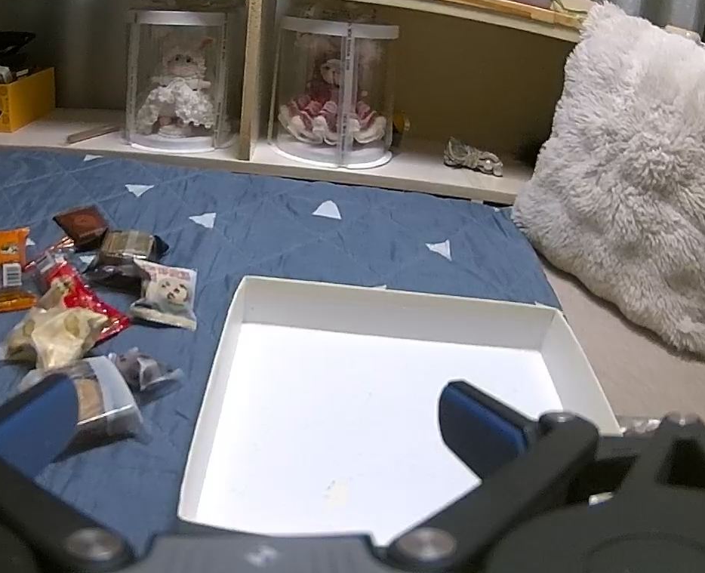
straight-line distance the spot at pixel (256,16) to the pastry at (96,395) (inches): 21.7
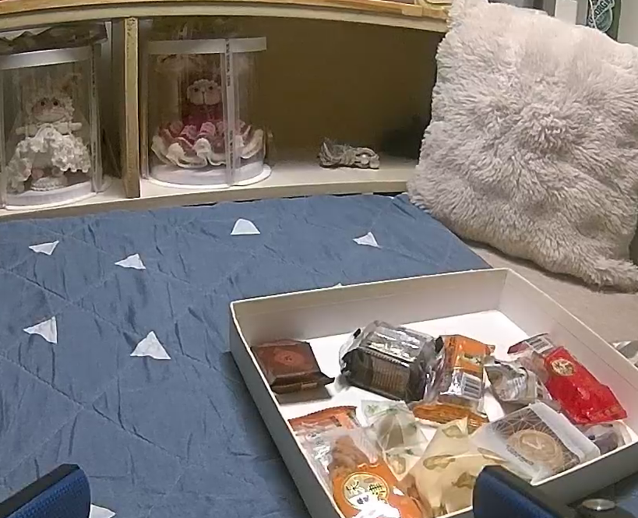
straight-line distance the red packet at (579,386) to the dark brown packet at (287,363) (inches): 10.3
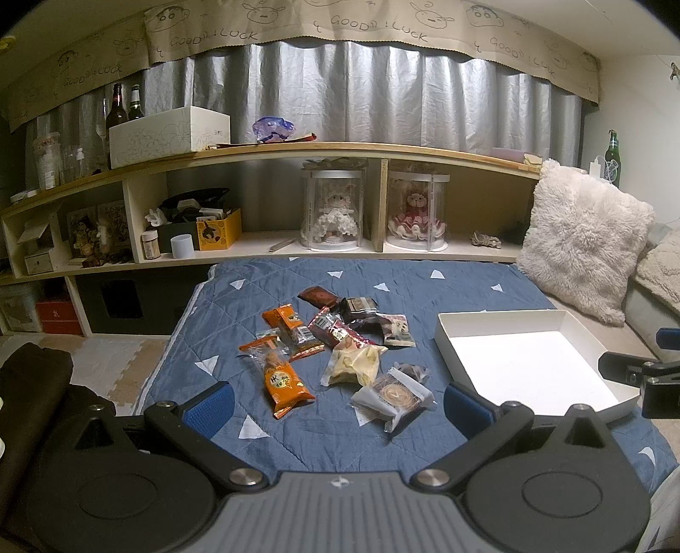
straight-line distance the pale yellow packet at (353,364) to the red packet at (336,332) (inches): 3.4
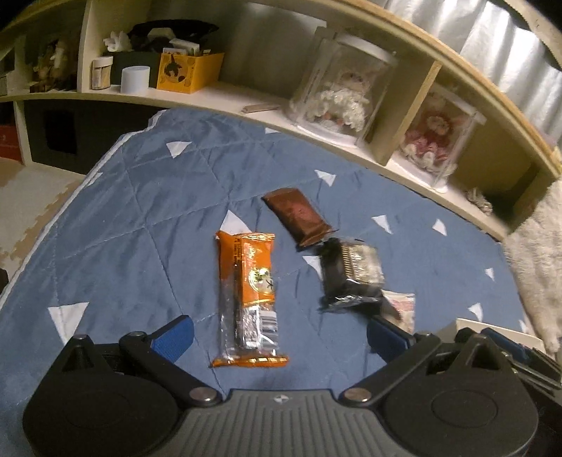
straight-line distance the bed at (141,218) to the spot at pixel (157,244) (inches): 1.5
